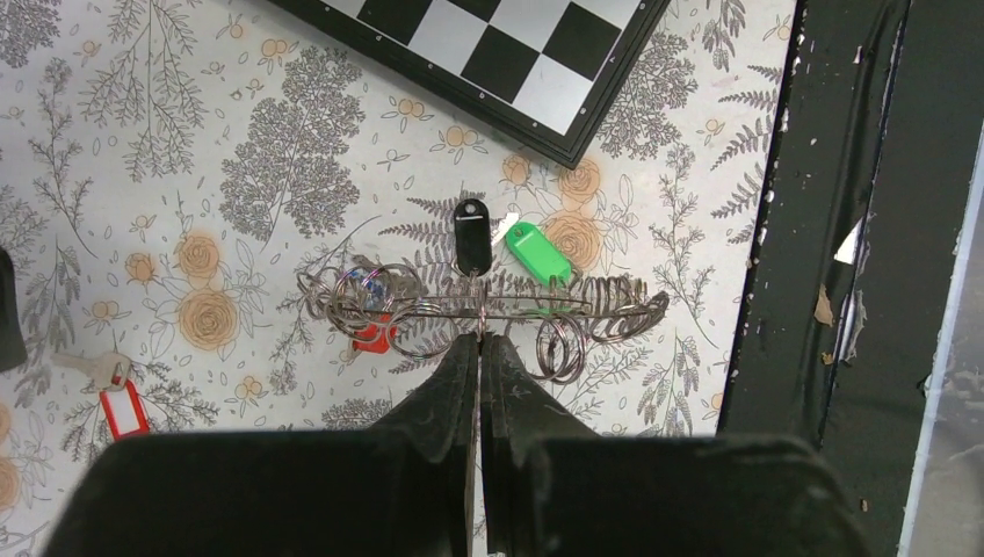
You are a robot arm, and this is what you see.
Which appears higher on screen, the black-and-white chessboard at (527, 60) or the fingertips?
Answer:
The black-and-white chessboard at (527, 60).
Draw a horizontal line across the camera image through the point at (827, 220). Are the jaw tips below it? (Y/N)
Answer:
Y.
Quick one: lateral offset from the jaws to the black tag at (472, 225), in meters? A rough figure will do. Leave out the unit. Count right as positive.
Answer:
-0.01
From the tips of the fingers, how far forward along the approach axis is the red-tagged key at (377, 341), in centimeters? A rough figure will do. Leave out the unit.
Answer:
9
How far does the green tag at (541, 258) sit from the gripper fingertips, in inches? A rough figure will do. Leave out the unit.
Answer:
7
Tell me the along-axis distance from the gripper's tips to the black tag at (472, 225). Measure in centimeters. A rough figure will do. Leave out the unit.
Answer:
15
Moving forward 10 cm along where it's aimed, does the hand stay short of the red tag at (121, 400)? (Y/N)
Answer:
N.
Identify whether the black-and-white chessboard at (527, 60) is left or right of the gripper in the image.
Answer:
right
